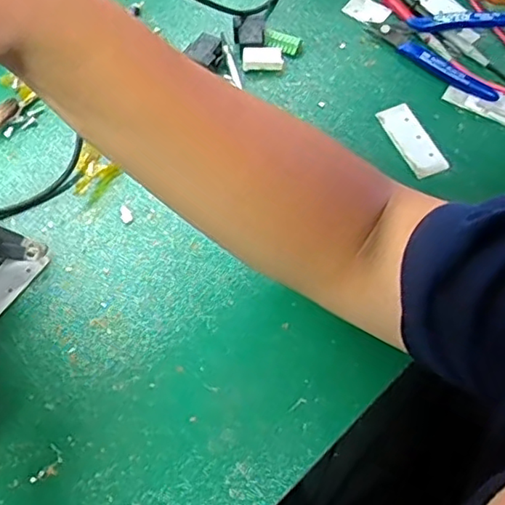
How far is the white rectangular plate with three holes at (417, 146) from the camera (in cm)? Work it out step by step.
Endpoints: (388, 108), (436, 174)
Actual span ≈ 6.5 cm
Span in pixels = √((436 − 388)² + (174 − 108)²) = 82 px
Focal length ≈ 580 px
Depth = focal length × actual span / span in pixels = 580 × 6.5 / 82 = 46.0 cm
